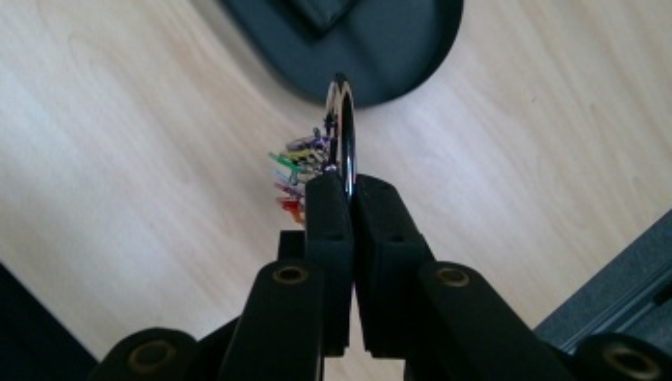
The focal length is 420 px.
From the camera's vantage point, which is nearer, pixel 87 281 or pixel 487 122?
pixel 87 281

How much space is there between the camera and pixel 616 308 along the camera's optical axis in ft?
3.716

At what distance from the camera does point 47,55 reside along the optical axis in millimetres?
273

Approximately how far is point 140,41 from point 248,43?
74 millimetres

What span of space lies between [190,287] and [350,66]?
0.662 ft

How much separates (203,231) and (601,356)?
27.9cm

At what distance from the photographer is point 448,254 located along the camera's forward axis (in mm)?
345

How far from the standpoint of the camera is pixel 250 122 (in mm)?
304

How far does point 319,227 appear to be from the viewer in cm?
8.4

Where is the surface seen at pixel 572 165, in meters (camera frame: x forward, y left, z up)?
(0.359, -0.196, 0.021)

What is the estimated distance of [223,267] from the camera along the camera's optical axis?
12.17 inches

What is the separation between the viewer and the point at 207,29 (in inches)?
11.50

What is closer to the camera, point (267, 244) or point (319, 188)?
point (319, 188)

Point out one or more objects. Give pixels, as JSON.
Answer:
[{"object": "key ring", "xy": [346, 138]}]

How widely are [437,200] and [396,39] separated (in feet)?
0.416

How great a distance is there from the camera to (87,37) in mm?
277

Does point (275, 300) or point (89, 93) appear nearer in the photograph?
point (275, 300)

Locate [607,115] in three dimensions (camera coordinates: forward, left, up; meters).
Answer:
(0.360, -0.225, 0.063)
